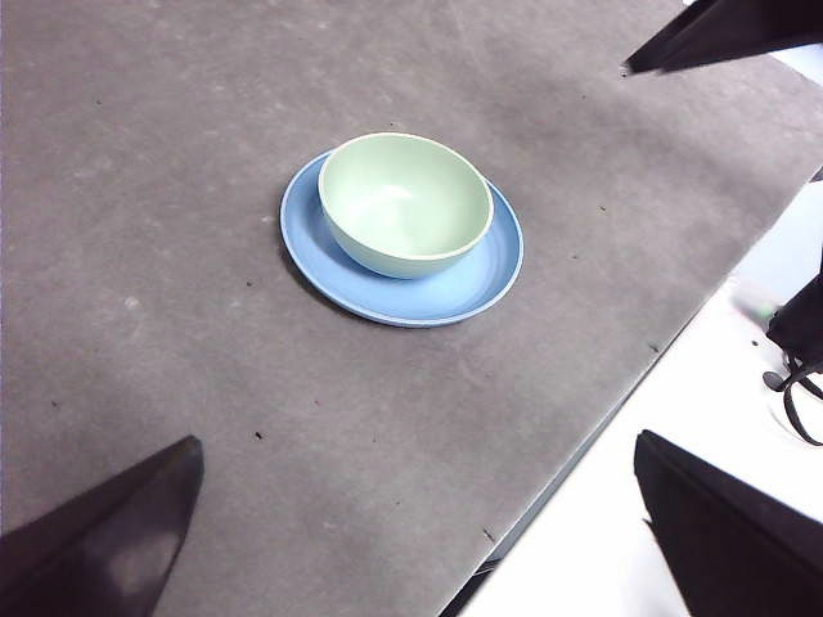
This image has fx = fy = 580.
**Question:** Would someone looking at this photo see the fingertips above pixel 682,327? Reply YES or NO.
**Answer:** NO

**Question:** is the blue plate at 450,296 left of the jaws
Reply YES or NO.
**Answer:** NO

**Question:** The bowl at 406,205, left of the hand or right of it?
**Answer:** left

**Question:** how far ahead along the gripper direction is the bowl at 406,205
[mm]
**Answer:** 410

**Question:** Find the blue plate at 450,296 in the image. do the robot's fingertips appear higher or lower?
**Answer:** lower

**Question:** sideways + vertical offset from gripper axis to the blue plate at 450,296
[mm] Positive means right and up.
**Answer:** [23, -82]

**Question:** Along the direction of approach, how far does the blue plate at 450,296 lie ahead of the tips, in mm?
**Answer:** 334

